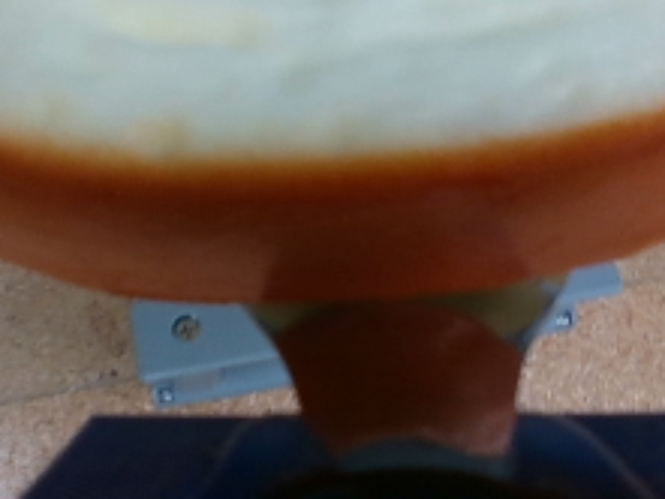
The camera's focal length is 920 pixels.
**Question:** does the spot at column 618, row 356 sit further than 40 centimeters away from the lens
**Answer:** nope

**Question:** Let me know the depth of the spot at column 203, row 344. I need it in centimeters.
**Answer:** Roughly 23.4 centimeters.

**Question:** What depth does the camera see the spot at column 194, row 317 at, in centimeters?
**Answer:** The camera is 23.6 centimeters from the spot at column 194, row 317.

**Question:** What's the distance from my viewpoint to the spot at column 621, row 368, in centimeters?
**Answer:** 30.7 centimeters, roughly.

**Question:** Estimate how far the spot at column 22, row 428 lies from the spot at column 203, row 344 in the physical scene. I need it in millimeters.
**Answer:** They're about 86 millimeters apart.

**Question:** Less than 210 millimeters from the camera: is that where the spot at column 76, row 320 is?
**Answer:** nope

